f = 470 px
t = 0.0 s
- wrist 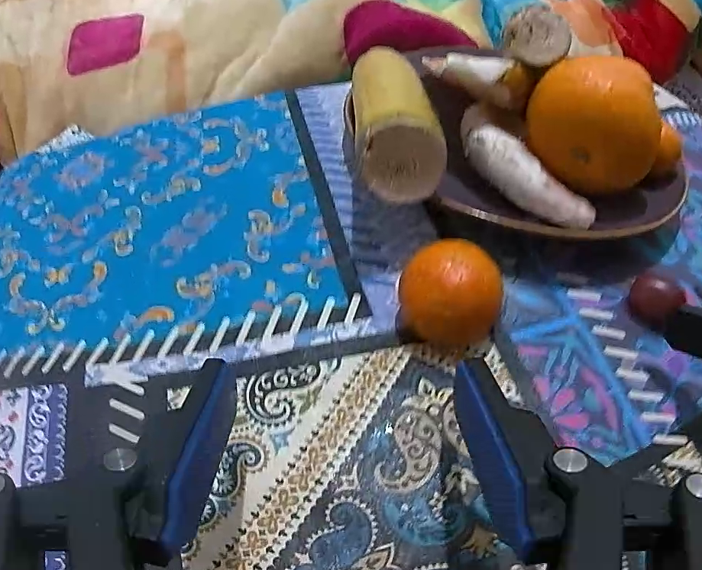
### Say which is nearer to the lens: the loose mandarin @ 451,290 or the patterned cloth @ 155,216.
The loose mandarin.

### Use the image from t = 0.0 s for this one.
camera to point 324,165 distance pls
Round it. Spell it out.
Twenty-four centimetres.

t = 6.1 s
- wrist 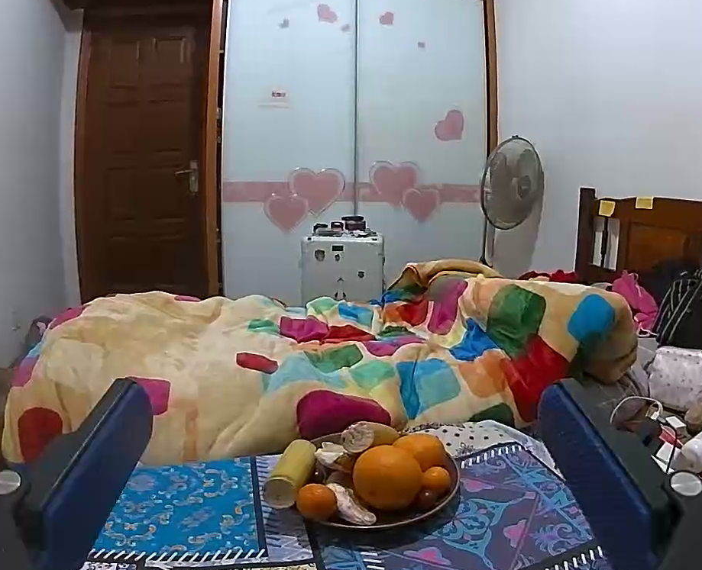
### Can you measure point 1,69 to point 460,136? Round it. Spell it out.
Two hundred thirty-eight centimetres.

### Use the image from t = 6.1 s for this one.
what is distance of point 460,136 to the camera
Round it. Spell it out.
Two hundred forty-three centimetres.

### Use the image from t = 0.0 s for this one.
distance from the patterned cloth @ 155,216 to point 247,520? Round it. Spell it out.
Fifteen centimetres.

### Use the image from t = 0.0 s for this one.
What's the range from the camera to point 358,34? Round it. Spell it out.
Forty-one centimetres.

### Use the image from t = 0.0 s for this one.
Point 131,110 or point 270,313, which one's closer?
Point 270,313.

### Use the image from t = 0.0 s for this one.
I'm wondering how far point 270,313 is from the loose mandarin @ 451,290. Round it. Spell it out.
Seven centimetres.

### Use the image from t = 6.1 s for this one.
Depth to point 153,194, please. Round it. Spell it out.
Two hundred sixty-three centimetres.

